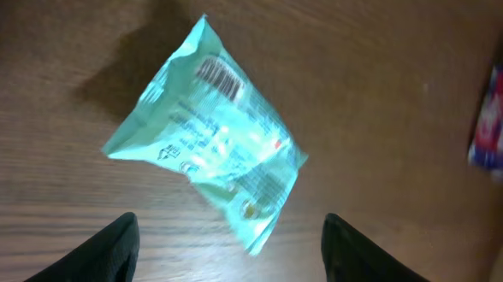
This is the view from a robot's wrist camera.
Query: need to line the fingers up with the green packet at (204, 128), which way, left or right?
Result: Left
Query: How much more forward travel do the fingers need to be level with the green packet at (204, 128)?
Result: 5.8 cm
